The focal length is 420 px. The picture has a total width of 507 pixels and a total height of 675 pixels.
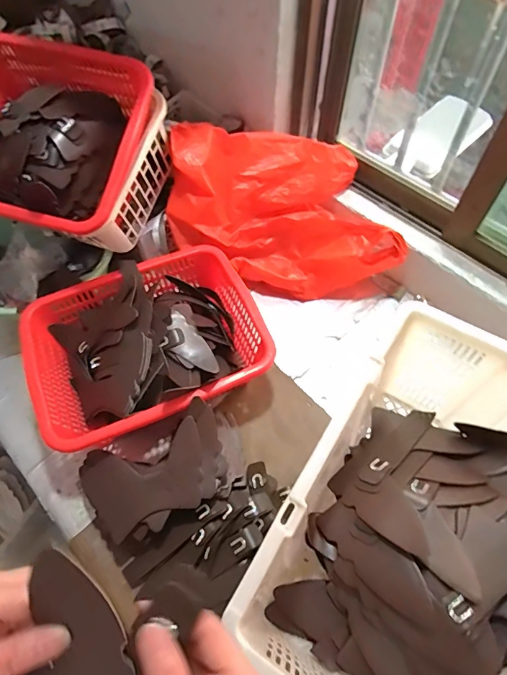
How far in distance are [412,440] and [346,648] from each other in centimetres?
24.5

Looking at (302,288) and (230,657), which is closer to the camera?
(230,657)

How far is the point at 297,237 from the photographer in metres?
0.896

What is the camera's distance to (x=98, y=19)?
1.047 m

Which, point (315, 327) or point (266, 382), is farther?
point (315, 327)

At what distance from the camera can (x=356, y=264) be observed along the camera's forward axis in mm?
840

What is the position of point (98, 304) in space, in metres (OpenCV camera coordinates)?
(-0.298, -0.063, 0.805)

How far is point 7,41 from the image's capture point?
2.406 ft

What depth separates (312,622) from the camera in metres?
0.461

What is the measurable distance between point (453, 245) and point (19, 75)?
893mm

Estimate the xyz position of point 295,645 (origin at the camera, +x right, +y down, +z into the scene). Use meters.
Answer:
(0.046, 0.336, 0.459)

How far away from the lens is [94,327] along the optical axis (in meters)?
0.788

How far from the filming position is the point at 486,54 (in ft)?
2.132

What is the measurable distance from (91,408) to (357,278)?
0.565 m

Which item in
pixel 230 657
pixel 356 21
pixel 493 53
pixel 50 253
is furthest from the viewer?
pixel 50 253

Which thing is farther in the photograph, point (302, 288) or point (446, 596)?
point (302, 288)

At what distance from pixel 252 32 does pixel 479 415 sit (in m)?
0.852

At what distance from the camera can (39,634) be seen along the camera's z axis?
248 millimetres

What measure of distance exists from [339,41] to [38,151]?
58.7 centimetres

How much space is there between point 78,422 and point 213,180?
1.723 ft

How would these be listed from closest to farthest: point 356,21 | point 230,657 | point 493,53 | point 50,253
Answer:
point 230,657
point 493,53
point 356,21
point 50,253

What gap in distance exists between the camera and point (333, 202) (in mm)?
947

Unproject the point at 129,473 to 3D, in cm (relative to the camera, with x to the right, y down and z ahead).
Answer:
(-18.9, 20.8, 64.0)
